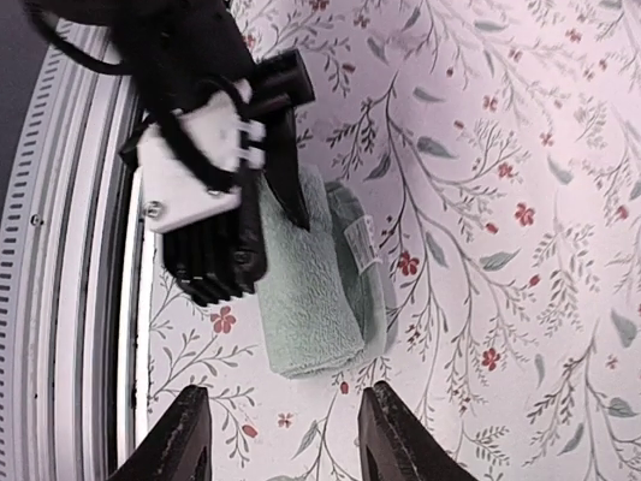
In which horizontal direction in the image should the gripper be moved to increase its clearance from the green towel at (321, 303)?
Left
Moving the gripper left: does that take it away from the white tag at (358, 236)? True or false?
True
